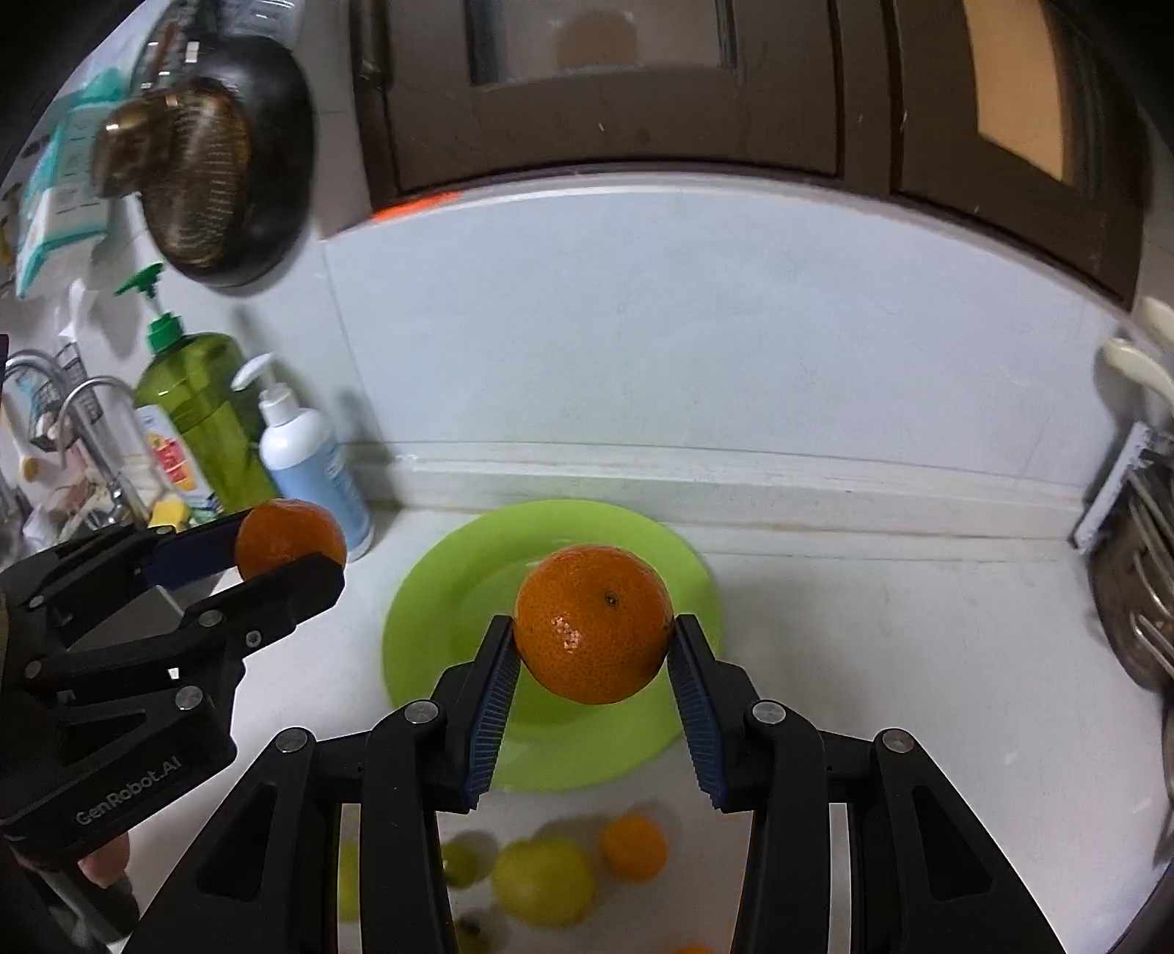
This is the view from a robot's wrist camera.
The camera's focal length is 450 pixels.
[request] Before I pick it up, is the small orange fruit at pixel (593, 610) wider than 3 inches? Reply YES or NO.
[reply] NO
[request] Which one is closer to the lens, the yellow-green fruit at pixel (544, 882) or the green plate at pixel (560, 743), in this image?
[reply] The yellow-green fruit
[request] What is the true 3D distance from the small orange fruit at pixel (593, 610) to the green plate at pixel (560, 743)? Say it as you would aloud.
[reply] Seven inches
